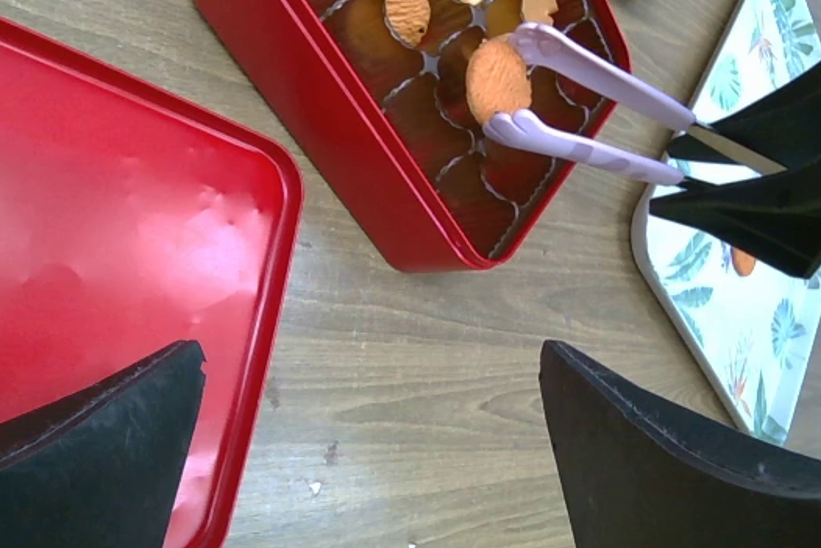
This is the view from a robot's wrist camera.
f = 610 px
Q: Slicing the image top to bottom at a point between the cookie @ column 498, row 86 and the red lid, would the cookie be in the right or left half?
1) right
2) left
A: 1)
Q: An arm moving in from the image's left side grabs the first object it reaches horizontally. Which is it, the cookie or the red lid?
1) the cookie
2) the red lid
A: 2)
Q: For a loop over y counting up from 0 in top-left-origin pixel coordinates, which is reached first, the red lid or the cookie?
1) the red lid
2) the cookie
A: 2)
